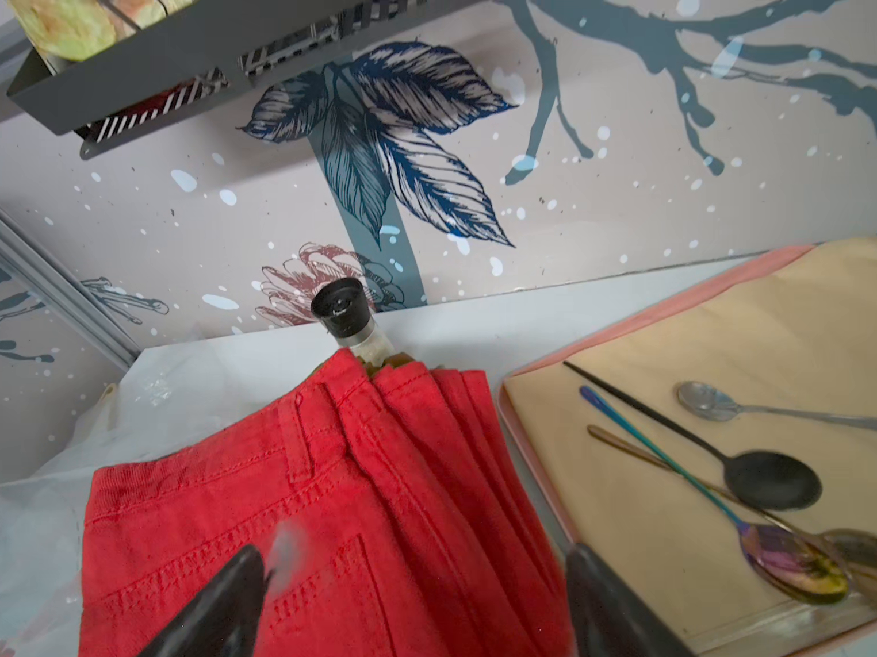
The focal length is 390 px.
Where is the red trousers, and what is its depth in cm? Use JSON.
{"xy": [420, 597], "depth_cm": 16.7}
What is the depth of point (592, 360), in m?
0.414
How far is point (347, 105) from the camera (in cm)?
45.4
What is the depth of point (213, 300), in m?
0.688
